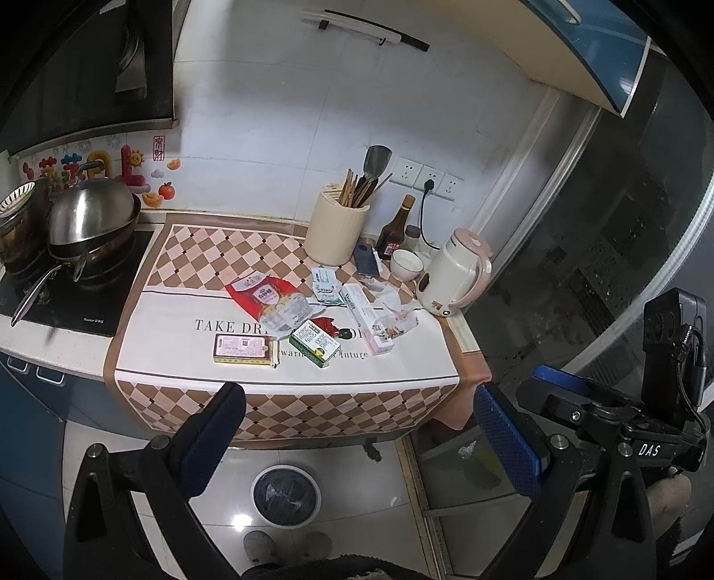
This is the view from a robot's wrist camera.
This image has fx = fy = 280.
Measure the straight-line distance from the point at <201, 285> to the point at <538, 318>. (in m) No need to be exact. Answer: Somewhere around 0.98 metres.
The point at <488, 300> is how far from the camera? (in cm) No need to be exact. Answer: I'd say 91 centimetres.
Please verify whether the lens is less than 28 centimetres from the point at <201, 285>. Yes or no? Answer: No.
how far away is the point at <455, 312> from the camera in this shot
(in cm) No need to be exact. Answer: It's about 87 centimetres away.
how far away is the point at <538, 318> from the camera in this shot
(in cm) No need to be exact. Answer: About 73 centimetres.
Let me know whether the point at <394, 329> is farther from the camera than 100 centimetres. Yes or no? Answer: No.
